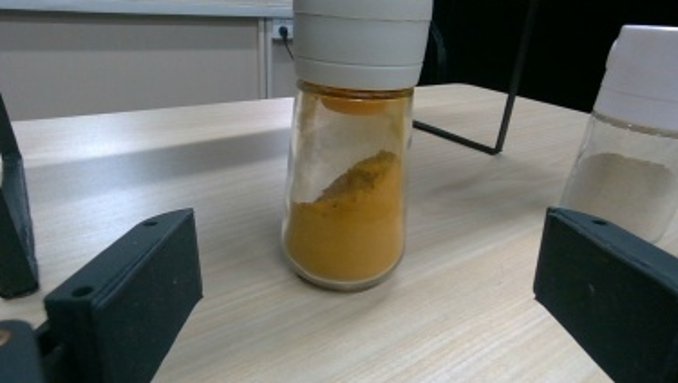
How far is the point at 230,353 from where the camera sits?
17.4 cm

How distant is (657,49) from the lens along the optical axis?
0.213 metres

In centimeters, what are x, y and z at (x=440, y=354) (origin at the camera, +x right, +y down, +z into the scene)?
(4.7, 7.6, 18.1)

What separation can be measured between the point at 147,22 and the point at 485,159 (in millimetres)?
1261

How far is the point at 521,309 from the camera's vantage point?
21.3 cm

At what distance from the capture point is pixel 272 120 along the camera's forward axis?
521mm

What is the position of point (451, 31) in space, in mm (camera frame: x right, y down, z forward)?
(384, -548, 1353)

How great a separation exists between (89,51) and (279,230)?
4.218ft

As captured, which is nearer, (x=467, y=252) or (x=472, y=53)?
(x=467, y=252)

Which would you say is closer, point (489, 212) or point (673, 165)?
point (673, 165)

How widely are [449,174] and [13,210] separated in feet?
1.165

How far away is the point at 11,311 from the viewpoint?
18.7 cm

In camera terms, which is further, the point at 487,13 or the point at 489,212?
the point at 487,13

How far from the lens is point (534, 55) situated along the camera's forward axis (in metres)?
1.137

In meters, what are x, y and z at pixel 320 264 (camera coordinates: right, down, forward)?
(-0.010, 0.039, 0.209)

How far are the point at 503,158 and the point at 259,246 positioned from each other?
309 millimetres

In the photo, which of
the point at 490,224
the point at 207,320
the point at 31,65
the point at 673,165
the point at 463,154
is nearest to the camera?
the point at 207,320

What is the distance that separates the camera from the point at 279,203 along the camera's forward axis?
31.0 centimetres

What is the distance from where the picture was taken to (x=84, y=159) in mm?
361

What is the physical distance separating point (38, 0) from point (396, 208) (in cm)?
135.3

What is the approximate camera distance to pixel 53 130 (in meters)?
0.425

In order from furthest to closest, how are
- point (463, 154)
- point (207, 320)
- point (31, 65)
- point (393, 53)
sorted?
point (31, 65)
point (463, 154)
point (207, 320)
point (393, 53)

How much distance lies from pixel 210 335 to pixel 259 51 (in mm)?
1477
